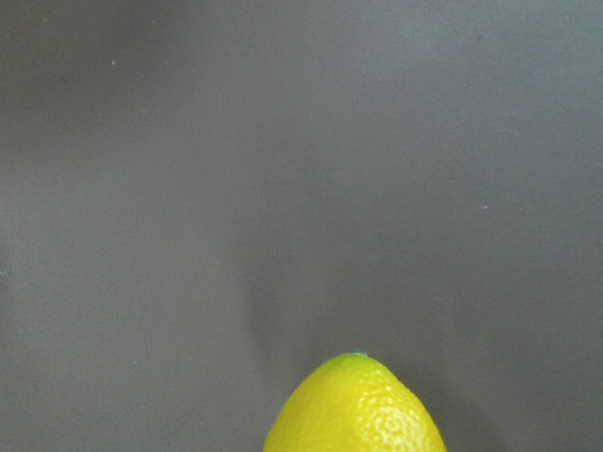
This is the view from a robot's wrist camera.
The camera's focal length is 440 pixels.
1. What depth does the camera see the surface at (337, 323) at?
0.200 m
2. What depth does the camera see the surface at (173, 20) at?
0.238 m
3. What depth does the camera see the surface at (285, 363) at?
0.196 m
